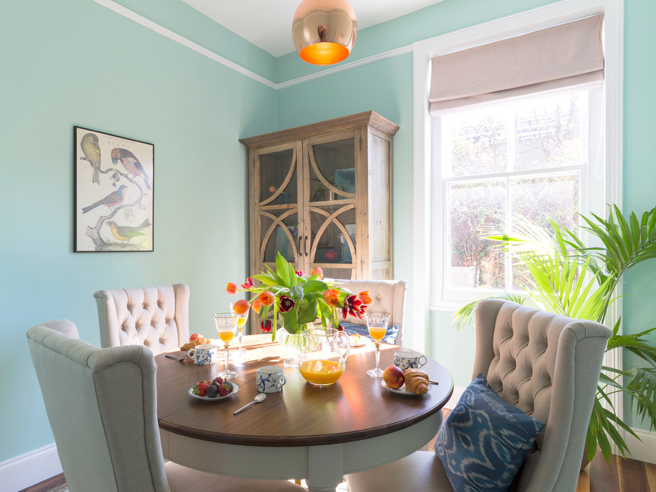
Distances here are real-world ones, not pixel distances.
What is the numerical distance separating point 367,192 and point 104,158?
1.59 meters

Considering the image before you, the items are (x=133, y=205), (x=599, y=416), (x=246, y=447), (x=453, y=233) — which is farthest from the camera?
(x=453, y=233)

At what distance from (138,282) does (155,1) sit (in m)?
1.80

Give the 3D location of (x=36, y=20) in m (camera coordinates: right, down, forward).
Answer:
(-1.47, -1.13, 2.03)

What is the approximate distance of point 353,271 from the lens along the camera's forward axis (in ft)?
8.91

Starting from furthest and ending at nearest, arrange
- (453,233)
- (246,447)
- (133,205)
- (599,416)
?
(453,233) > (133,205) > (599,416) > (246,447)

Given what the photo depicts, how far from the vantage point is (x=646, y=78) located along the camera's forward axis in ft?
7.14

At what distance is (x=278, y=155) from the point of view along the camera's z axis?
313 cm

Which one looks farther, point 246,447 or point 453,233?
point 453,233

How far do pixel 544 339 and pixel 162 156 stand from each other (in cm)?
242

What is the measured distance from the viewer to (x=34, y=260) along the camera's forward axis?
79.5 inches

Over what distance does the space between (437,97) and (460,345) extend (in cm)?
174

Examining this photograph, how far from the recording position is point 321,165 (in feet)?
9.46

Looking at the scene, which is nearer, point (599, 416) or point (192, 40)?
point (599, 416)

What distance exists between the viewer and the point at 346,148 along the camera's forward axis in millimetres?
2778

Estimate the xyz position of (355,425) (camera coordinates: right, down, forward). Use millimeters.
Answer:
(67, 439, 989)

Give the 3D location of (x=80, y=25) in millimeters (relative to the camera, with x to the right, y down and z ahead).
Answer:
(-1356, -1211, 2207)

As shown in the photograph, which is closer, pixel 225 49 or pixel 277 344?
pixel 277 344

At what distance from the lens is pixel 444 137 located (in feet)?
9.65

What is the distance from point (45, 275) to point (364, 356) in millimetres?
1681

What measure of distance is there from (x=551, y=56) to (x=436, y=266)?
150cm

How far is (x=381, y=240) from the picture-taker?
2.86 meters

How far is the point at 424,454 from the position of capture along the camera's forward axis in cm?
136
